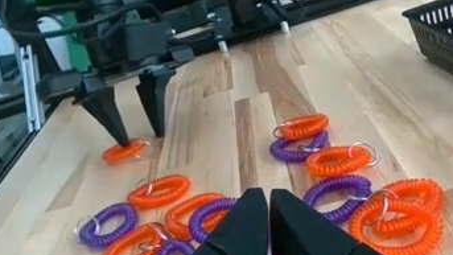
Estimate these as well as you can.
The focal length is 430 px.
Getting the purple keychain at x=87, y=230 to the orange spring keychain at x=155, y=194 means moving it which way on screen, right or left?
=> Right.
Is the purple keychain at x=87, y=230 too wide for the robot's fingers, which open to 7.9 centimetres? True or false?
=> False.
